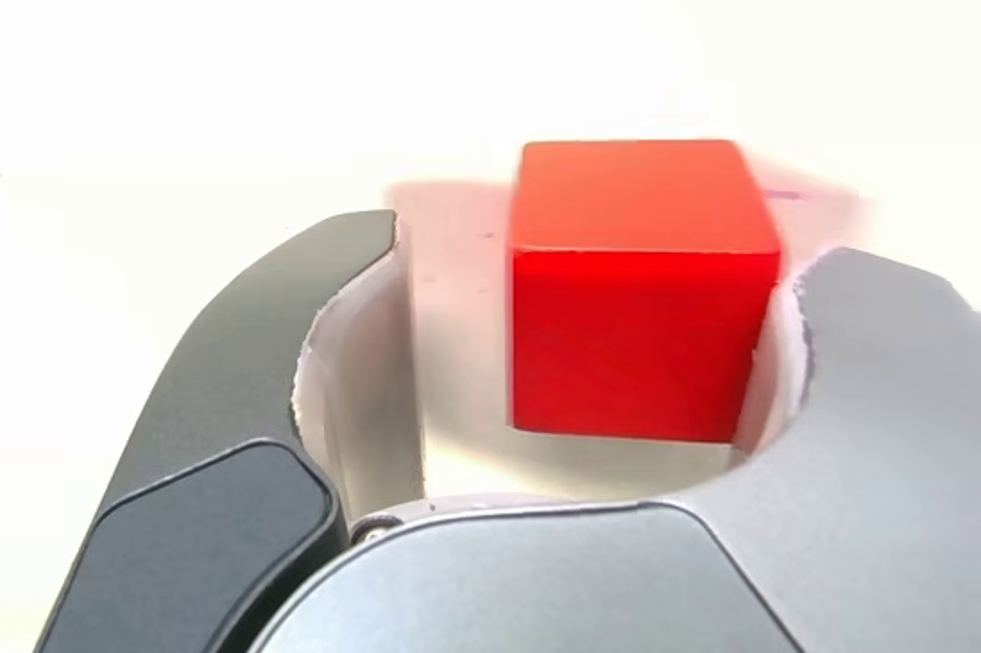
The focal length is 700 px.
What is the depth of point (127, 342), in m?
0.195
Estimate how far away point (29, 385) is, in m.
0.214
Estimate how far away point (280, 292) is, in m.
0.094
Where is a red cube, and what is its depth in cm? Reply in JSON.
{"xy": [645, 251], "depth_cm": 9.4}
